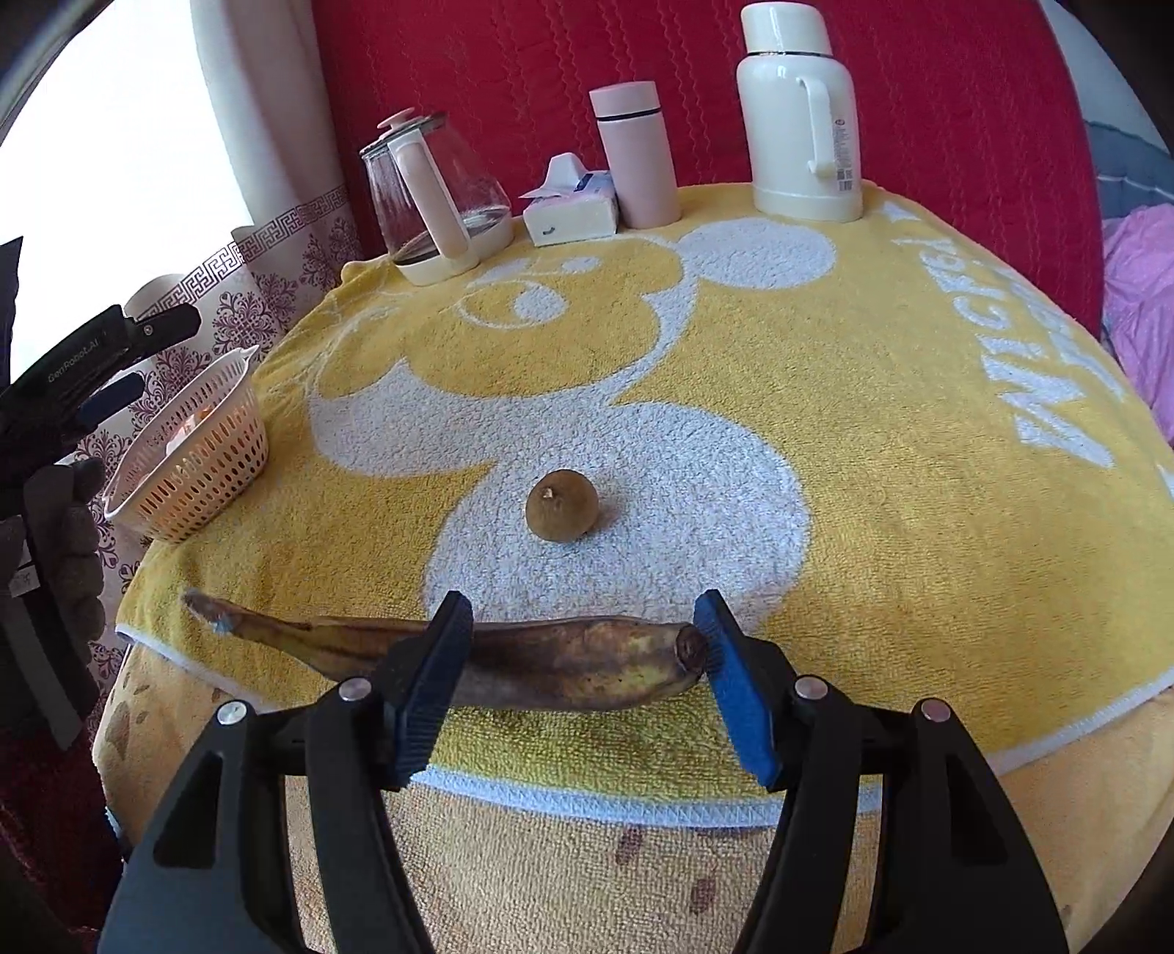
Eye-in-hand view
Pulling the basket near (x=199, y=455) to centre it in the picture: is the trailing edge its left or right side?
left
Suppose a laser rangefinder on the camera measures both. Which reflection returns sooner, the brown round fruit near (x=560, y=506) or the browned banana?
the browned banana
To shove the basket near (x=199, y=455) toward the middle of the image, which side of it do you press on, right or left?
left
